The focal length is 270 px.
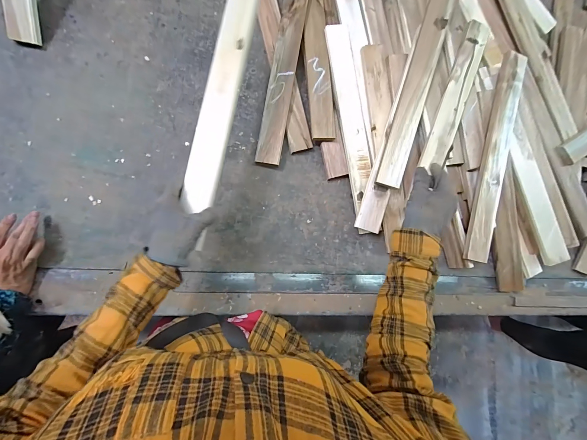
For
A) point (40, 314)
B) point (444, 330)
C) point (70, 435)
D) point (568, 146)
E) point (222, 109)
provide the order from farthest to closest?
point (444, 330), point (568, 146), point (40, 314), point (222, 109), point (70, 435)

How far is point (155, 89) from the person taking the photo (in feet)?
1.764

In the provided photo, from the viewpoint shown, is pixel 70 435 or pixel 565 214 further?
pixel 565 214

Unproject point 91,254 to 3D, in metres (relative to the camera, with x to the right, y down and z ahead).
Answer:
(-0.373, 0.063, 0.492)

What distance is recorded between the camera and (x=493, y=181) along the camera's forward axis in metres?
0.564

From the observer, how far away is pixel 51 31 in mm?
519

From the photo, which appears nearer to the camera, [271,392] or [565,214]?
[271,392]

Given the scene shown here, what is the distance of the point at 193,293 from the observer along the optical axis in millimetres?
528

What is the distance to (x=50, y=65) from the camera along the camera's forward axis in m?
0.511

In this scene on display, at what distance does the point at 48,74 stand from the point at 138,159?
23.0cm

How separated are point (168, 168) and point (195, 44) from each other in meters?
0.271

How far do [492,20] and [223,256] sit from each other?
846 mm

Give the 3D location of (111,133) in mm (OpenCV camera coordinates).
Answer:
(-355, -169, 520)

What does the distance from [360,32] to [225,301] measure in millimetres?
653

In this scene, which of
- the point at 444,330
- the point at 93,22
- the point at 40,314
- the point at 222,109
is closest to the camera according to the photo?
the point at 222,109

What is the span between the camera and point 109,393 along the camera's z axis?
17.8cm

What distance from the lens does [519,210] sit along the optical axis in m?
0.605

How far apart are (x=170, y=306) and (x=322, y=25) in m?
0.667

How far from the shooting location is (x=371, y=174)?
55.6cm

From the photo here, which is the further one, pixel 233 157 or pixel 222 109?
pixel 233 157

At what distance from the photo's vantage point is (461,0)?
25.23 inches

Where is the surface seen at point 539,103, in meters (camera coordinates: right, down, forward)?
(0.586, -0.277, 0.635)

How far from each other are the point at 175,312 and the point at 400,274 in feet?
1.354
